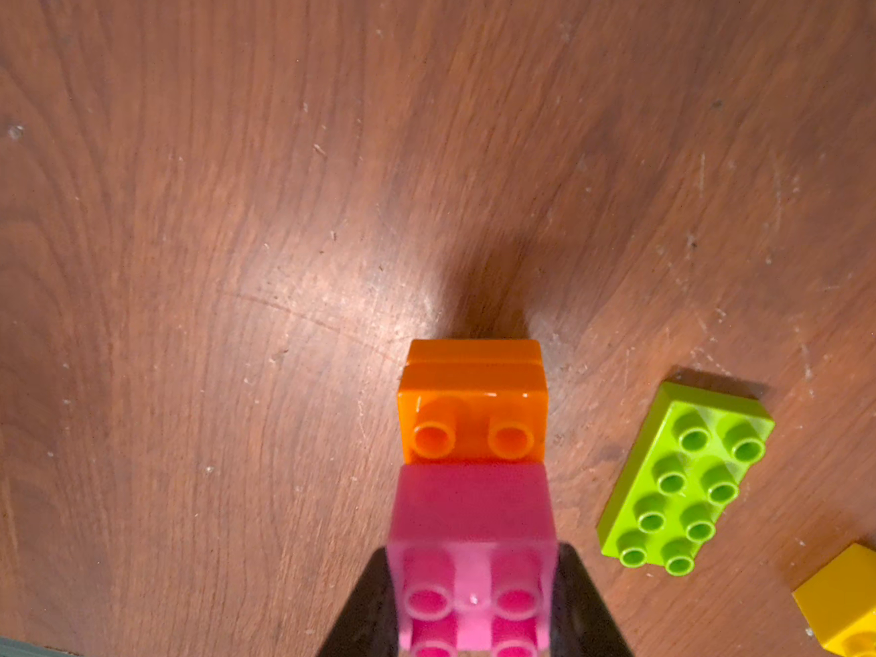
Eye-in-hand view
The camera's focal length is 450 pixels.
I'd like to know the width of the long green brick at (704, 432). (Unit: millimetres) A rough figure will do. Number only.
32
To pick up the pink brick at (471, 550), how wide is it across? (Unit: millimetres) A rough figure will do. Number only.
30
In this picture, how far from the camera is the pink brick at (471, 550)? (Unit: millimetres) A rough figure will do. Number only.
83
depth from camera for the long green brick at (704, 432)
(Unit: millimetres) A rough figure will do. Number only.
127
